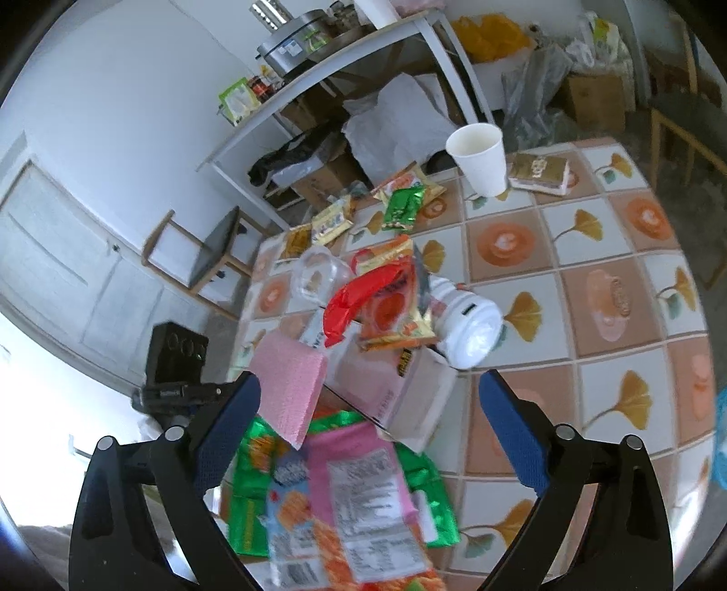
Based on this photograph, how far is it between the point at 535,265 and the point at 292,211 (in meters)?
1.81

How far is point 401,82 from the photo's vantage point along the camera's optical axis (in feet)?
3.35

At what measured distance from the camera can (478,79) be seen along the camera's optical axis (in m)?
1.00

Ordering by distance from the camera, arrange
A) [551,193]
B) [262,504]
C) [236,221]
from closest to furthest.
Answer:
1. [262,504]
2. [551,193]
3. [236,221]

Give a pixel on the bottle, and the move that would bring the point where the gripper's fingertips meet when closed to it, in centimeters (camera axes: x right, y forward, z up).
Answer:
(465, 325), offset (6.9, 7.2, 1.6)

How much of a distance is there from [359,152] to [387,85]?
0.38 m

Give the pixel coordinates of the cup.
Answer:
(479, 157)

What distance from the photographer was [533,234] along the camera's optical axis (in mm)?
275

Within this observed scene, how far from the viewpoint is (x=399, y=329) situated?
22.1cm

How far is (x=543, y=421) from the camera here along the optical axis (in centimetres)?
7.2

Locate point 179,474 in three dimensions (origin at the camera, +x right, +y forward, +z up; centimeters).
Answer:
(-5.0, 4.8, -4.5)

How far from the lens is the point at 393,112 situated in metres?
1.12

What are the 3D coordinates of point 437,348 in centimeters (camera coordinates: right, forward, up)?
(5.2, 21.8, -4.0)

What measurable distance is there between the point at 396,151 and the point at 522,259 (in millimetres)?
1221

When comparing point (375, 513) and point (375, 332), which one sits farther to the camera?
point (375, 332)

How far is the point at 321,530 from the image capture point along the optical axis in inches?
6.09

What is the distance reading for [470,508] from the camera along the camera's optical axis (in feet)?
0.57

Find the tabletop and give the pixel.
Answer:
[613,341]

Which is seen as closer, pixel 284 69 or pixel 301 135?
pixel 284 69
